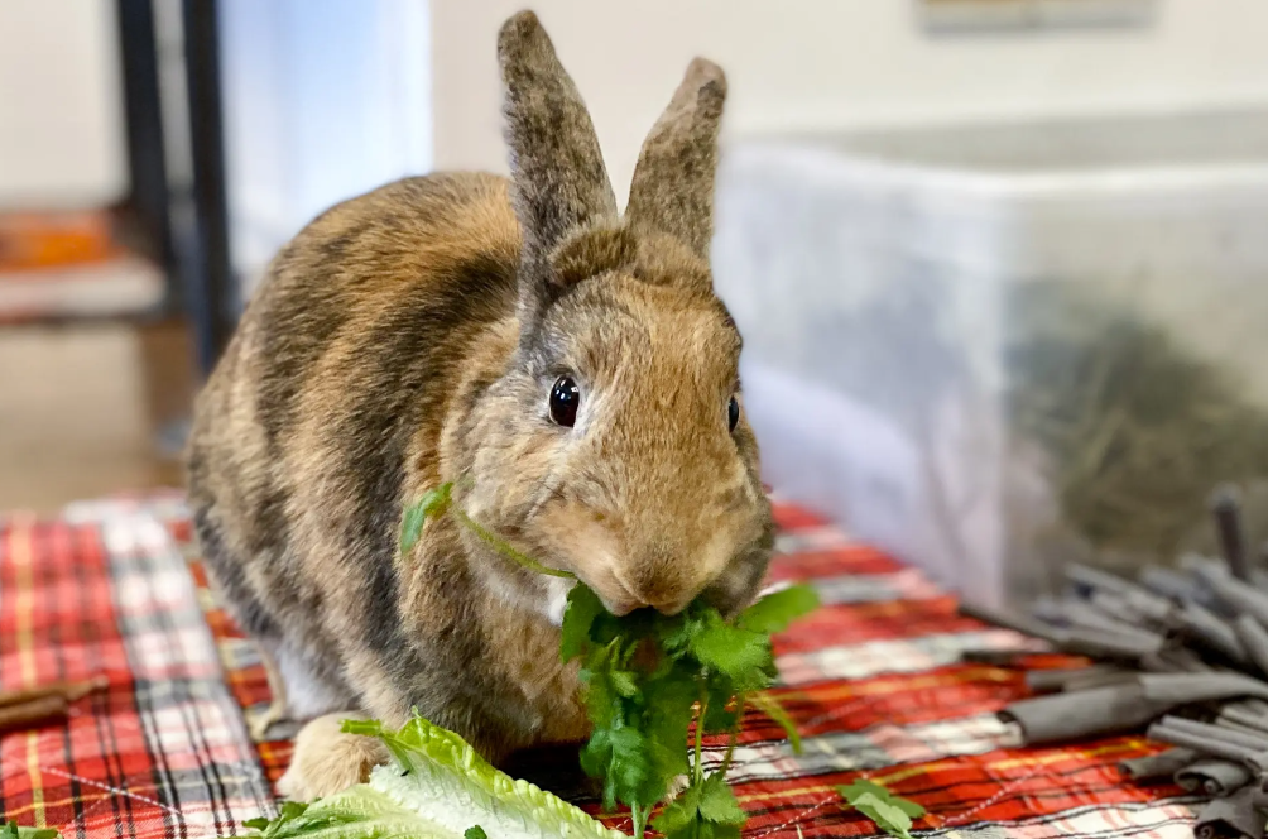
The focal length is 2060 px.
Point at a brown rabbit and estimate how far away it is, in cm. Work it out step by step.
Position in the image: (494, 411)
Opposite edges: (284, 786), (696, 62)
Size in pixels = √((696 - 284)² + (786 - 62)²) = 833 px
Real size ≈ 30.0 cm
Distance = focal length · real size / size in pixels = 2060 · 30.0 / 833 = 74.2 cm
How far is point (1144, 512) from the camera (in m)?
1.06
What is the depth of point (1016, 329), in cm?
101.2
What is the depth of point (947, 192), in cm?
102.1
